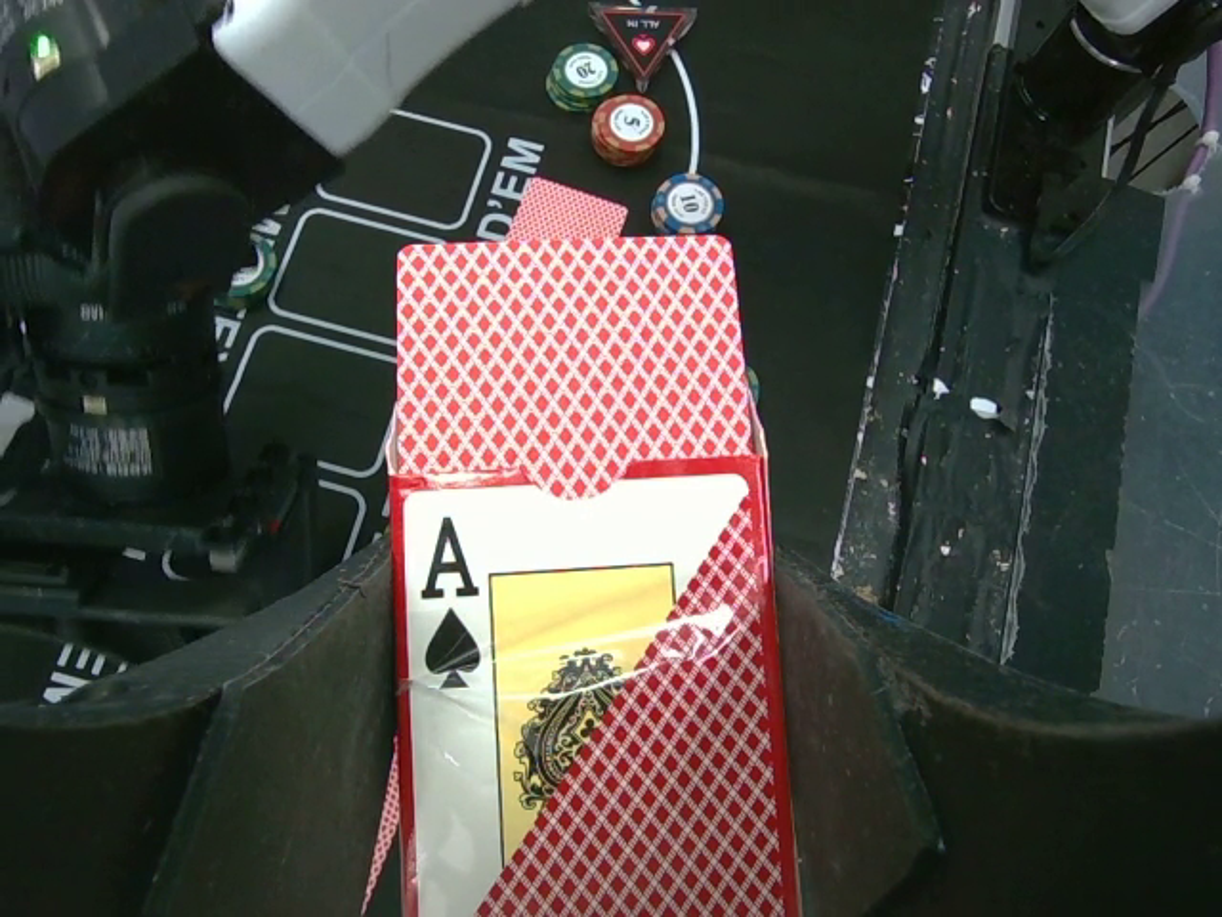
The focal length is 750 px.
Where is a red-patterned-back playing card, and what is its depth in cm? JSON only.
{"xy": [592, 721], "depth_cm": 11.8}
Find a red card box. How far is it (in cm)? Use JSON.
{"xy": [569, 367], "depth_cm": 13.4}
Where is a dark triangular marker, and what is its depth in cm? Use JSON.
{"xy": [642, 33], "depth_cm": 48.2}
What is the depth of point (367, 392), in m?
0.422
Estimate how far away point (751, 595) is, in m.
0.125
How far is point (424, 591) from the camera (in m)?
0.123
